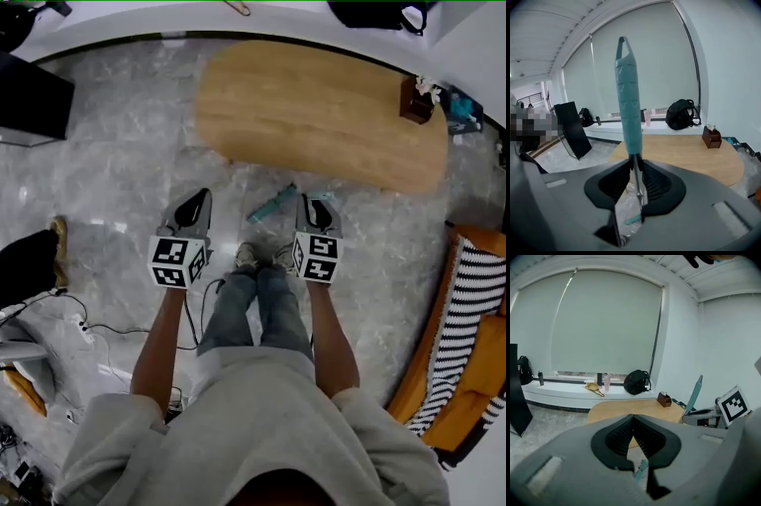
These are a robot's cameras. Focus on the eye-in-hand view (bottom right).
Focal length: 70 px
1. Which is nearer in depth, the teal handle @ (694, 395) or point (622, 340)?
The teal handle @ (694, 395).
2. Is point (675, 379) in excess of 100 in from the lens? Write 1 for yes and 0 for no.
0
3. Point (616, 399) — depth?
108.1 cm.
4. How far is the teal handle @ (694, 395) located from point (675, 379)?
129.7 cm.
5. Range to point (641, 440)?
8.6 cm.
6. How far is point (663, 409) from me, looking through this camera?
75.8 cm.
